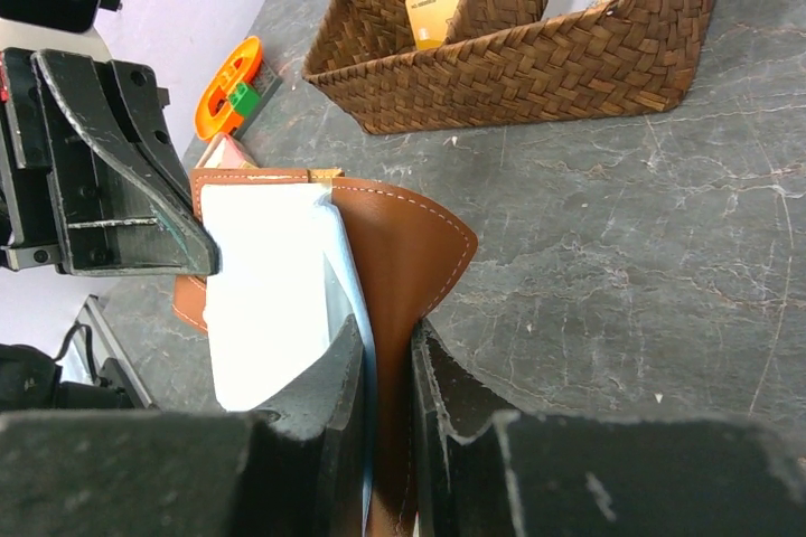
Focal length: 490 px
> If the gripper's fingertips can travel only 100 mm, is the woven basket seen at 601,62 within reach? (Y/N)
N
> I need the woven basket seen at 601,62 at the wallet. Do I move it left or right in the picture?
Left
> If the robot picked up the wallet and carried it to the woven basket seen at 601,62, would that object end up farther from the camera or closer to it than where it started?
Farther
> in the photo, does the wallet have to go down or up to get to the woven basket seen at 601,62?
Up
